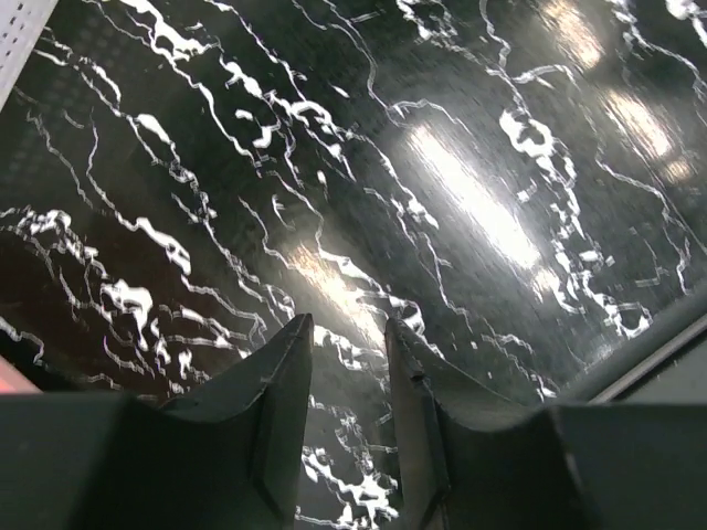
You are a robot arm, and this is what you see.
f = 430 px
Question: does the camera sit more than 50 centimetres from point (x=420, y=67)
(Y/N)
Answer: N

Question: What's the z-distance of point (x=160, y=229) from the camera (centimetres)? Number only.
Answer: 31.7

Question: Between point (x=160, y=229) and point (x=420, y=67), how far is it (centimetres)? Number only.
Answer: 21.8

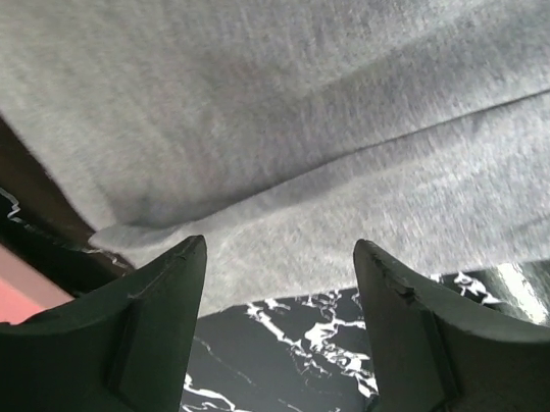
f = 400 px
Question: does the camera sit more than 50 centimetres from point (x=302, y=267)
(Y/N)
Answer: N

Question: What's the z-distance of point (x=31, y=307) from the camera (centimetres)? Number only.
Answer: 22.7

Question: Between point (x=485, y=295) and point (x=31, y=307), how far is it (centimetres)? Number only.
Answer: 24.1

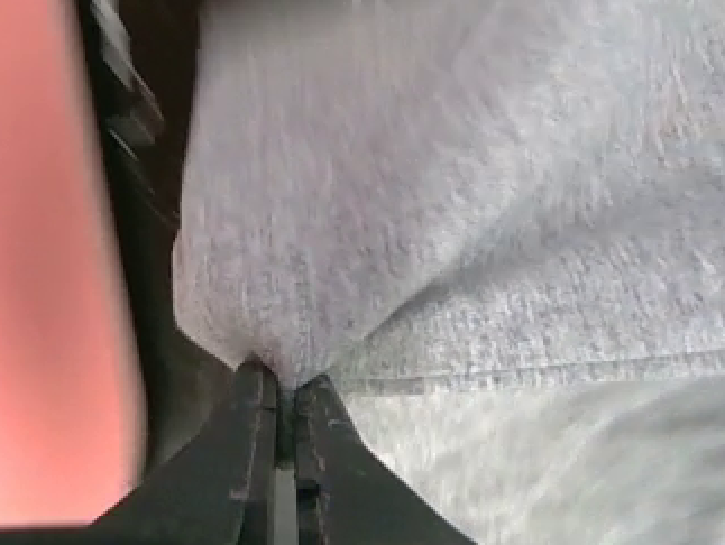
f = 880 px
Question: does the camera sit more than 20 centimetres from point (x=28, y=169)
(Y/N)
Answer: Y

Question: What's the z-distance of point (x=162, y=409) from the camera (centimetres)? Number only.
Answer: 33.2

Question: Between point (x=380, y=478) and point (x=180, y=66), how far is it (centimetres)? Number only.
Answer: 24.3

